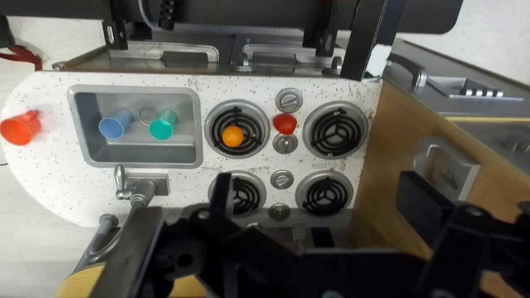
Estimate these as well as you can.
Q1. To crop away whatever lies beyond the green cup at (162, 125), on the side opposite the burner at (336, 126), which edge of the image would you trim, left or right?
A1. left

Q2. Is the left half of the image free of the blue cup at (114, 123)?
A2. no

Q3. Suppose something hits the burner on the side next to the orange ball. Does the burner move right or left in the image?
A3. right

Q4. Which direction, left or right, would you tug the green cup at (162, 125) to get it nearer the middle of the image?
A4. right

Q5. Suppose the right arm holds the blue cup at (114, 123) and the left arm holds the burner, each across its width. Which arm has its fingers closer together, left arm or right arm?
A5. right arm

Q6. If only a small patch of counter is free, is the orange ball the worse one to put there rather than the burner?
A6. no

